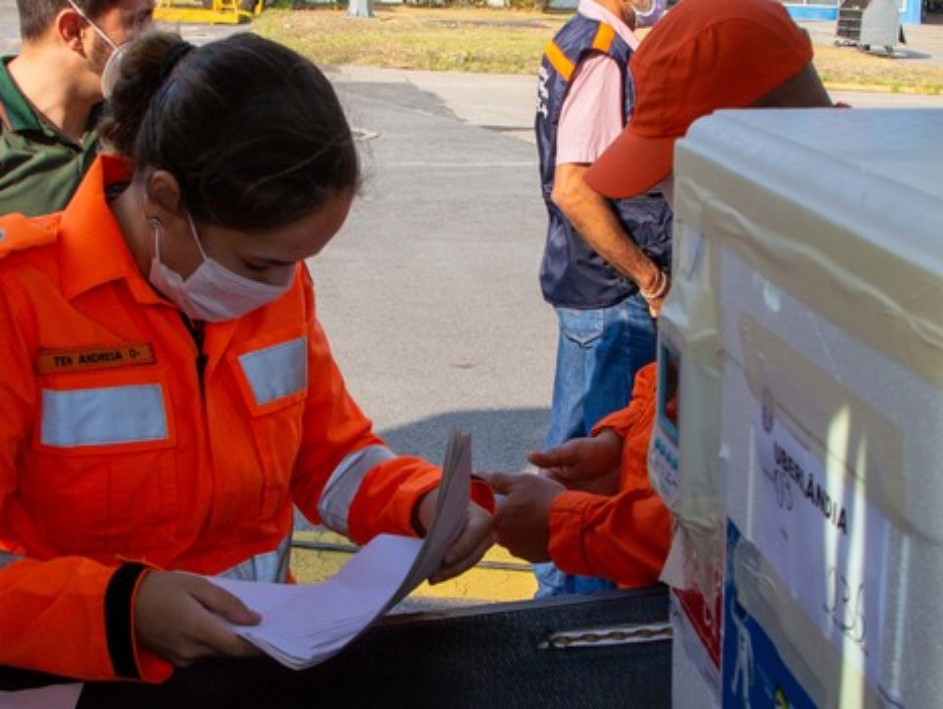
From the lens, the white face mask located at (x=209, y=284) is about two hundred fifty-four centimetres away.
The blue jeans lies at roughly three hundred ninety centimetres from the camera.
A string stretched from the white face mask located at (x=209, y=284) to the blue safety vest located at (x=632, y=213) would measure one hundred forty-five centimetres.
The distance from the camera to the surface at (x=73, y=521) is two hundred fifty-five centimetres.
